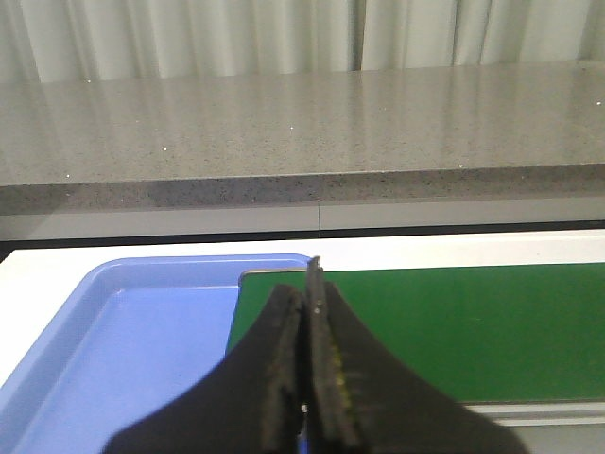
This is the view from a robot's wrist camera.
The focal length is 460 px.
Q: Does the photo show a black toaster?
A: No.
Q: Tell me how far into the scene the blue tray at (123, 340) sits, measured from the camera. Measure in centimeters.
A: The depth is 45.9 cm.
